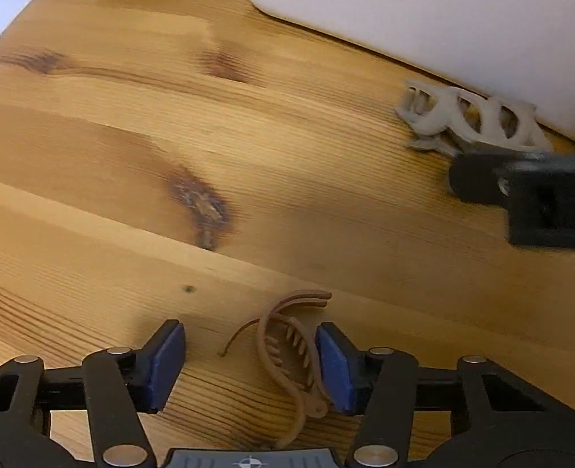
Operator: Could you figure out which of pixel (115, 308) and pixel (256, 22) is farther away? Reply in plain English.
Robot: Between pixel (115, 308) and pixel (256, 22), the greater distance from the camera belongs to pixel (256, 22).
Operator: Checking: how far is pixel (151, 47) from my camera right now? Reply in plain English.
Robot: Judging by eye, pixel (151, 47) is 23.3 cm from the camera.
Operator: How much depth separates pixel (460, 123) from pixel (156, 52)? Reply in plain English.
Robot: Taking pixel (460, 123) as the reference, pixel (156, 52) is farther away by 3.4 cm.
Operator: What depth does the camera see pixel (438, 55) at? Reply in plain English.
Robot: The image puts pixel (438, 55) at a depth of 22.2 cm.
Operator: Estimate how far from the lens pixel (233, 3) is. Reply in plain English.
Robot: Measured from the camera, pixel (233, 3) is 25.5 cm away.
